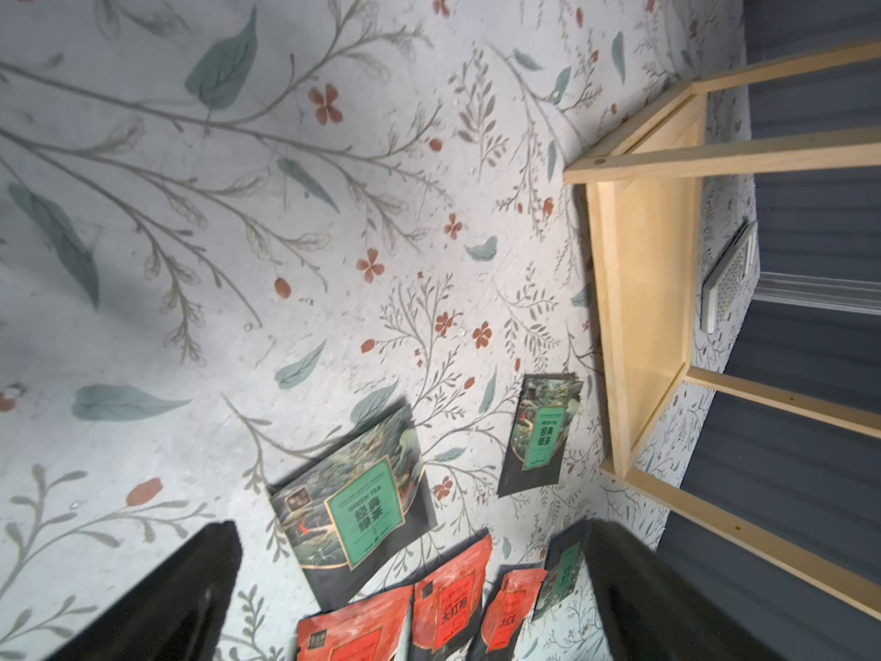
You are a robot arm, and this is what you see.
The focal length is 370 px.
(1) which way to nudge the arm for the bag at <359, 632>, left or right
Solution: Left.
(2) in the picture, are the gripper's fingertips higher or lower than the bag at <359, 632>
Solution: Higher.
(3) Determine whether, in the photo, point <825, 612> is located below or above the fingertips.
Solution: Below.
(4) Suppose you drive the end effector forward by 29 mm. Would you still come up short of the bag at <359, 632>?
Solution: Yes.
